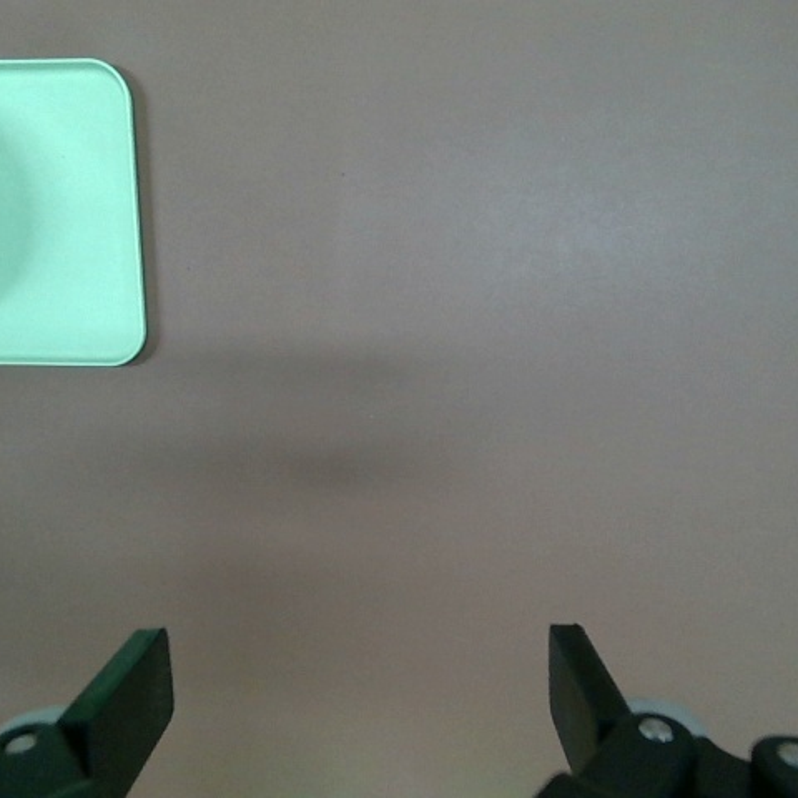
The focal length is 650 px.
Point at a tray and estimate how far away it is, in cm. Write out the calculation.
Position in the image: (27, 275)
Edge pixels: (6, 62), (6, 363)
Apparent span = 363 − 62 = 301 px
Physical span ≈ 26.7 cm
Depth = focal length × physical span / apparent span = 650 × 26.7 / 301 = 57.7 cm
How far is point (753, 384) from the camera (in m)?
0.564
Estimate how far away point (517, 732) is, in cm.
64.3
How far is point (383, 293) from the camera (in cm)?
57.4
